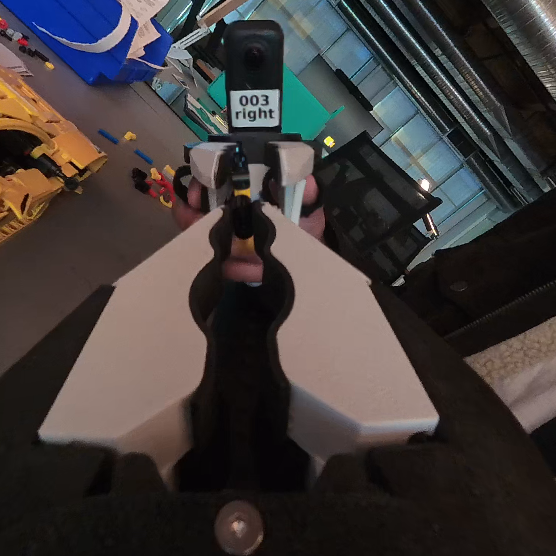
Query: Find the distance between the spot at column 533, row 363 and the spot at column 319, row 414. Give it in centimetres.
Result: ~29.5 cm
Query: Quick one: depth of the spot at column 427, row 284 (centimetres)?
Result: ~40.7 cm
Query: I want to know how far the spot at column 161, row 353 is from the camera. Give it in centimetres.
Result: ~7.8 cm
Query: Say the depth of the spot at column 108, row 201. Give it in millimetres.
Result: ~329 mm
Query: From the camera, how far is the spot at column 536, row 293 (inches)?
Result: ~11.9 in
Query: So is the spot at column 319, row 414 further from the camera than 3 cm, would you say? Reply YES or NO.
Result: YES
